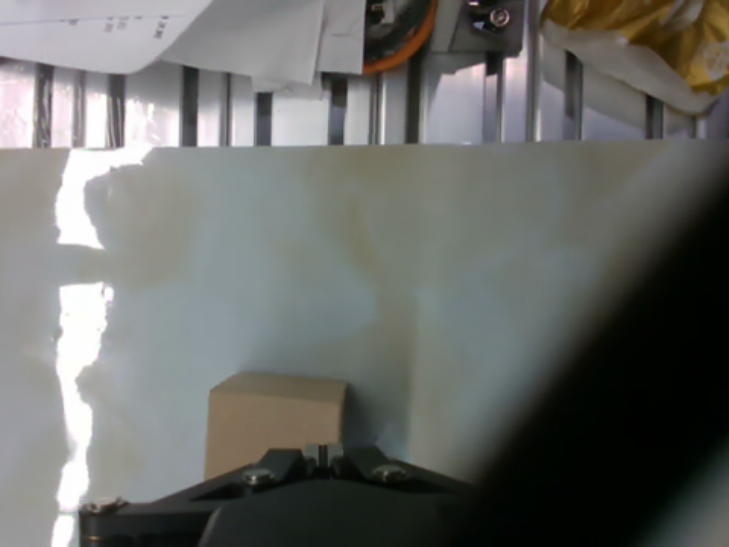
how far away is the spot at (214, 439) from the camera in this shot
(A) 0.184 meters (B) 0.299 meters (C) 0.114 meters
B
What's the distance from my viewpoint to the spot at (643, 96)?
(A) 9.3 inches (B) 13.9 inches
B
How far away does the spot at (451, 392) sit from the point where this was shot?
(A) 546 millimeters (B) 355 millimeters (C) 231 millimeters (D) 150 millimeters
B
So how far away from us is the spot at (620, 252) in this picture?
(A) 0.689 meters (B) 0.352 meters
B
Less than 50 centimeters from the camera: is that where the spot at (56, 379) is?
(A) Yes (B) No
A
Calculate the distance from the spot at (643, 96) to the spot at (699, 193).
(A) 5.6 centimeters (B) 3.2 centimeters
A
